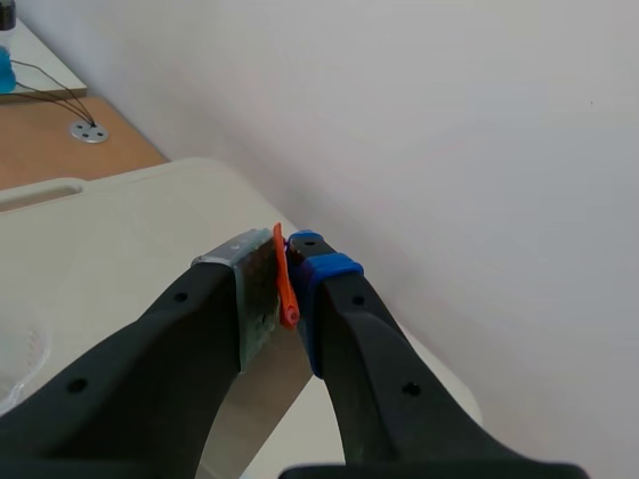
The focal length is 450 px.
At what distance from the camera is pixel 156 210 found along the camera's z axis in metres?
0.562

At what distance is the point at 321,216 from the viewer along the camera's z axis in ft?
2.624

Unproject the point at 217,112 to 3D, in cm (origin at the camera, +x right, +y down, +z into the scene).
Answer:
(-19.6, -24.5, 86.0)

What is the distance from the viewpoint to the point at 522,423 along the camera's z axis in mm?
711

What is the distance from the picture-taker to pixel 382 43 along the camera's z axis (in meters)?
0.630

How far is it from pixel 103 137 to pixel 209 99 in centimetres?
27.4

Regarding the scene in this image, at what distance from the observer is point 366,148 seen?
2.303 feet

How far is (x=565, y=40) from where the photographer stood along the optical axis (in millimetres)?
506

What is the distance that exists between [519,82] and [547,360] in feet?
1.308

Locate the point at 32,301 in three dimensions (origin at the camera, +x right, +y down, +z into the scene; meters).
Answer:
(-0.268, 0.058, 0.418)

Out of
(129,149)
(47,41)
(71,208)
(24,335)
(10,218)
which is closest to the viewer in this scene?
(24,335)

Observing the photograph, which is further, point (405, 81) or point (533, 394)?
point (533, 394)

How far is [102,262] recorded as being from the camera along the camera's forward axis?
0.478m

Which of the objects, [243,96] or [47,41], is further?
[47,41]

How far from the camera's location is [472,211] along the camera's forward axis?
638 mm

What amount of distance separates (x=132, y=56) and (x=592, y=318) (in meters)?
0.975

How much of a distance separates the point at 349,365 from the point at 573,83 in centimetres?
56.6

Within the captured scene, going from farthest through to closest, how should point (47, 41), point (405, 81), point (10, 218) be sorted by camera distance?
point (47, 41) → point (405, 81) → point (10, 218)

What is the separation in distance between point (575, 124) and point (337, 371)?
1.836 feet

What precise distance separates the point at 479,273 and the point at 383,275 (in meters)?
0.165

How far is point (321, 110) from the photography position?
724mm

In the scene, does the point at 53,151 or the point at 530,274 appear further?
the point at 53,151

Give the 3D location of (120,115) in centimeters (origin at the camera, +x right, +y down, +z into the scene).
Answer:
(-46.0, -28.7, 103.2)
